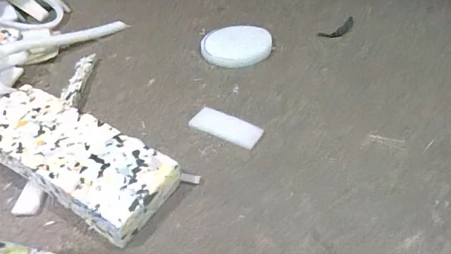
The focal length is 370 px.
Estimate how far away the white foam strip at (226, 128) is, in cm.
59.2
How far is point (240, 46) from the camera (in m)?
0.776
